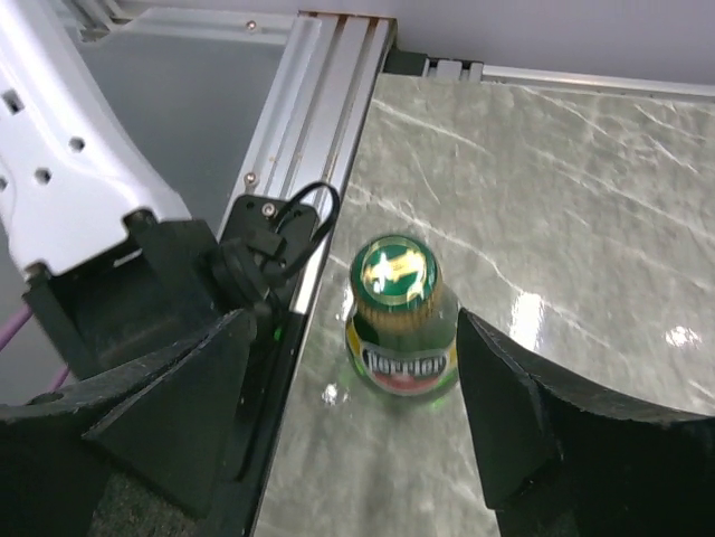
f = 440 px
TCP lateral offset to the green bottle seen at (400, 327) (centimetres): right 1.6
